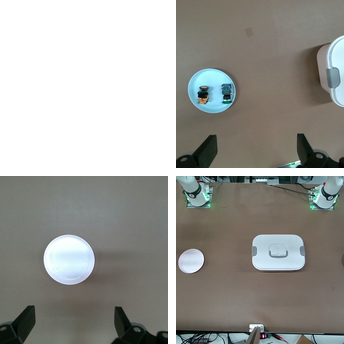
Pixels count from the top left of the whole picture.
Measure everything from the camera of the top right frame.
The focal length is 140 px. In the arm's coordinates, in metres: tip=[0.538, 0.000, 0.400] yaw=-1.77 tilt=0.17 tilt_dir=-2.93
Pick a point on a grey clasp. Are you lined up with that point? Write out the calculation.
Grey clasp: at (333, 78)
Where the gripper would land: (256, 76)
Error right in the image ≈ 0.247 m
Error up in the image ≈ 0.013 m
Image right, in the arm's axes = (cos(yaw), sin(yaw)) = (cos(-1.77), sin(-1.77)) = (-0.198, -0.980)
Image up, in the arm's axes = (-sin(yaw), cos(yaw)) = (0.980, -0.198)
Move = error right × image right + error up × image up = 0.247 × (-0.198, -0.980) + 0.013 × (0.980, -0.198) = (-0.036, -0.245) m
Goal = tip + move = (0.538, 0.000) + (-0.036, -0.245) = (0.502, -0.245) m
Distance to move = √((-0.036)² + (-0.245)²) = 0.248 m
Lined up (within 0.02 m)? 0.248 ≥ 0.02, so no
